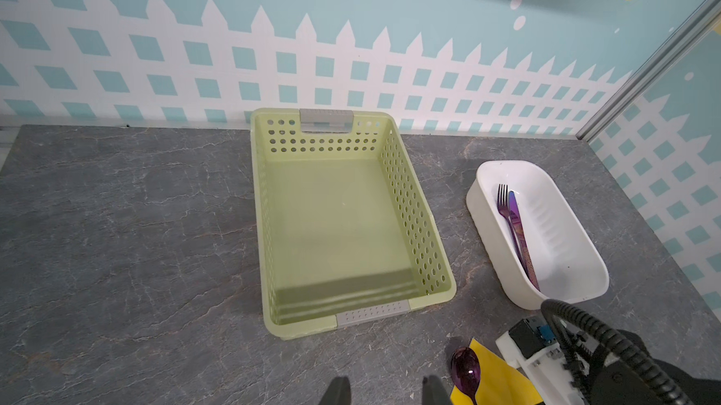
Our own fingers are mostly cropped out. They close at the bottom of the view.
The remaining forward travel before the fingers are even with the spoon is 17.7 centimeters.
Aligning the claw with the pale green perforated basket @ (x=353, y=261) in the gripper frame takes 4.1 centimeters to the left and 12.0 centimeters down.
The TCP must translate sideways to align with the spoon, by 10.5 centimeters to the right.
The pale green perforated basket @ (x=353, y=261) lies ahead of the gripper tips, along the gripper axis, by 27.7 centimeters.
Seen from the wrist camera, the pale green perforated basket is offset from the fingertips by 4.1 centimeters to the left.
